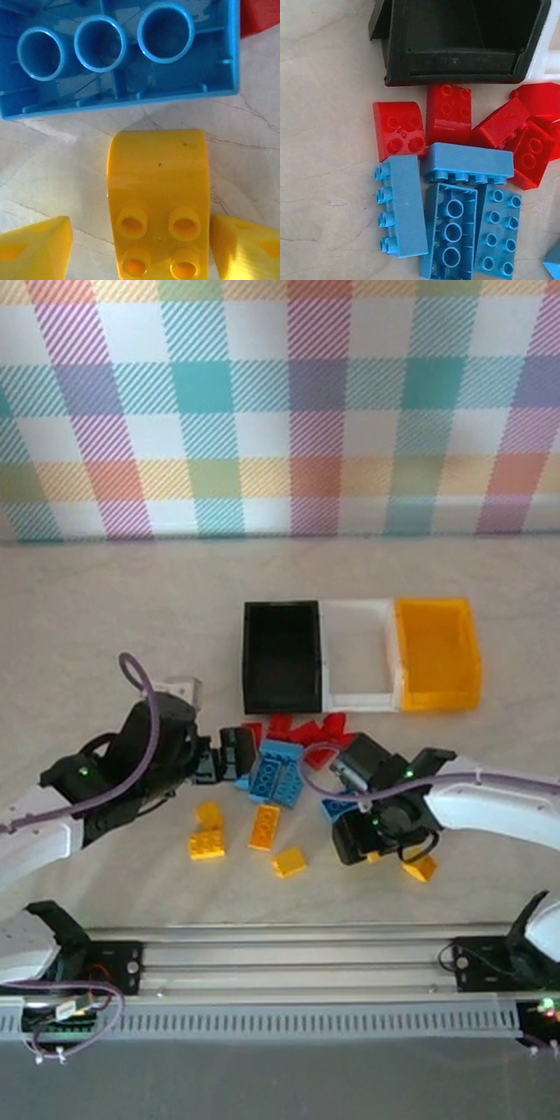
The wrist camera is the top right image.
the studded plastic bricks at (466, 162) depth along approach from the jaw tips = 12.4 centimetres
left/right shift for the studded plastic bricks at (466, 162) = right: 3.5 centimetres
